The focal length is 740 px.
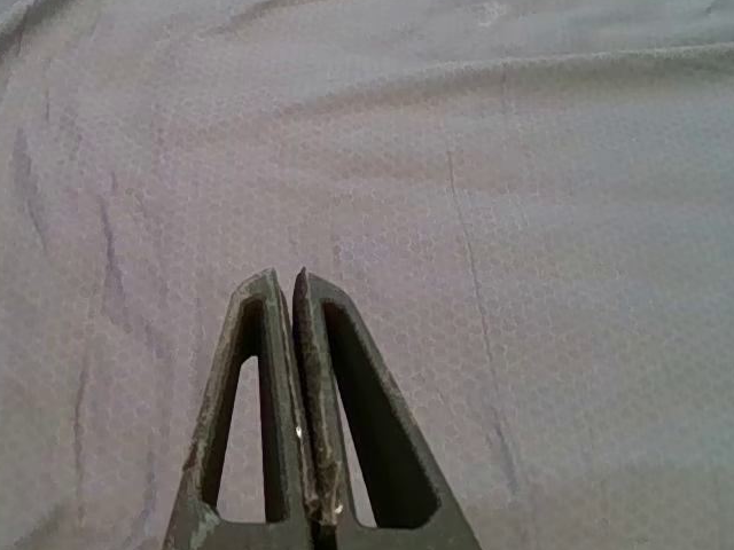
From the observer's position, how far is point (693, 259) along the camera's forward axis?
0.408 meters

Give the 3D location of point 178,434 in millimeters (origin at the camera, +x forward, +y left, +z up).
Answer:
(317, 84, -71)

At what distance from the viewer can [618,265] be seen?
0.400 metres

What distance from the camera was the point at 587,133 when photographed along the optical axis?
0.455 meters

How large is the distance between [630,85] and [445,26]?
11.7 centimetres

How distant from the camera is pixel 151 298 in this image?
1.157ft

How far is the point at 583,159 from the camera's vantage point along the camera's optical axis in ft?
1.451

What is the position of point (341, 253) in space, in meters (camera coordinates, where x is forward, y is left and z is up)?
(0.380, 0.015, 0.011)

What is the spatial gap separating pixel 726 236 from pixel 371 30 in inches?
9.41

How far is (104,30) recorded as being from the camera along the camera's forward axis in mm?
466

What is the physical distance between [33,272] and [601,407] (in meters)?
0.279

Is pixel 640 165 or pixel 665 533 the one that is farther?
pixel 640 165

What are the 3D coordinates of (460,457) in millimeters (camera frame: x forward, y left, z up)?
(323, -38, -78)

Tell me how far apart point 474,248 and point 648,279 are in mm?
86

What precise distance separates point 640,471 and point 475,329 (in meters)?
0.092

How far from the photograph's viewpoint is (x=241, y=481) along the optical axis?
0.310 metres

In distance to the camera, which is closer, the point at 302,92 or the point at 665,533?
the point at 665,533

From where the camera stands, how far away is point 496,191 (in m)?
0.421

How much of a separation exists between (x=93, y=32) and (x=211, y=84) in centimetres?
9.5

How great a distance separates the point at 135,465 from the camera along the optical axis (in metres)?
0.302
